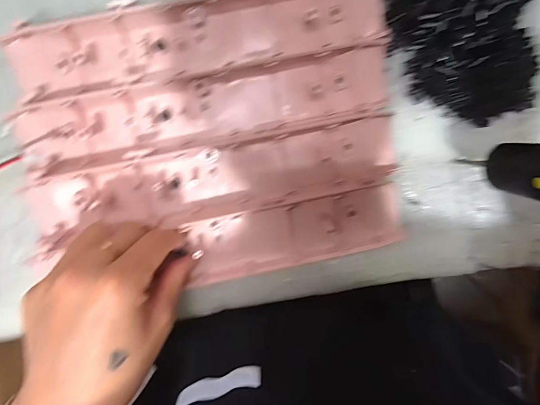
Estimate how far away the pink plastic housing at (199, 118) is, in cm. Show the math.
Opposite edges: (18, 140), (386, 73)
Real span ≈ 27.6 cm
Span in pixels = √((386 - 18)² + (140 - 73)²) = 374 px
Focal length ≈ 320 px
Distance = focal length · real span / span in pixels = 320 · 27.6 / 374 = 23.6 cm
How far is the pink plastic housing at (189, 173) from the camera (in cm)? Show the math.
Opposite edges: (37, 216), (393, 144)
Real span ≈ 27.1 cm
Span in pixels = √((393 - 37)² + (216 - 144)²) = 363 px
Distance = focal length · real span / span in pixels = 320 · 27.1 / 363 = 23.9 cm
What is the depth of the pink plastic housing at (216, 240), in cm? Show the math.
Opposite edges: (41, 270), (400, 212)
Real span ≈ 27.6 cm
Span in pixels = √((400 - 41)² + (270 - 212)²) = 364 px
Distance = focal length · real span / span in pixels = 320 · 27.6 / 364 = 24.3 cm
